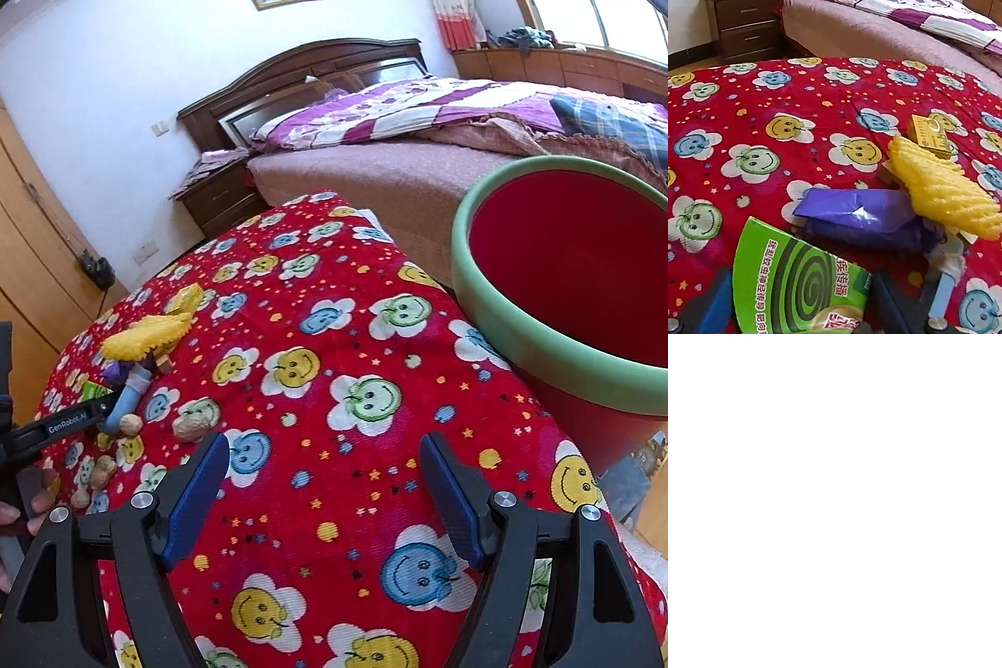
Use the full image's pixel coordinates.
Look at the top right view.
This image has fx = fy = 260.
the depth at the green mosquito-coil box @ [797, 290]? around 96 millimeters
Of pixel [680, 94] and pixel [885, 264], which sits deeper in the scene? pixel [680, 94]
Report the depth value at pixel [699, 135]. around 184 millimeters
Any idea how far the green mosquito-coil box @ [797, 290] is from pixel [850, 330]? around 29 millimeters
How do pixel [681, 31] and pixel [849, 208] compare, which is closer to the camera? pixel [849, 208]
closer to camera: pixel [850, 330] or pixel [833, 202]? pixel [850, 330]
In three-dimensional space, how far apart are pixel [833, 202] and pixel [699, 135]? around 127 millimeters
